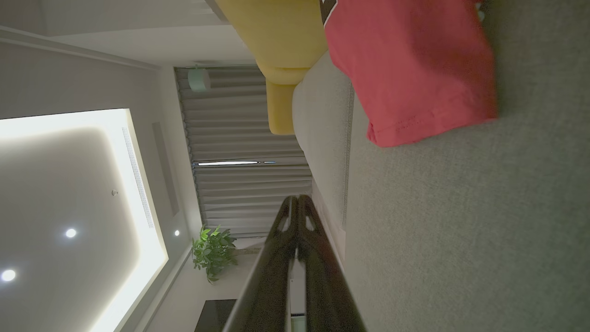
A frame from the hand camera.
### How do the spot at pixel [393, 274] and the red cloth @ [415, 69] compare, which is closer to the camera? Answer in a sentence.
That's the red cloth @ [415, 69].

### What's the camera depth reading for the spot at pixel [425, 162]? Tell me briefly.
Roughly 17.5 centimeters.

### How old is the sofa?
I can't tell the sofa's age from a photo.

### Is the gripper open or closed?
It looks closed.

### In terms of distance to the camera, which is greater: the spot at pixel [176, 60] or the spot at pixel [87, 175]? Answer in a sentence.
The spot at pixel [176, 60] is the farther one.

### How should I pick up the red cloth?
Pinch a loose fold or edge of it and lift gently, without catching the sofa fabric.

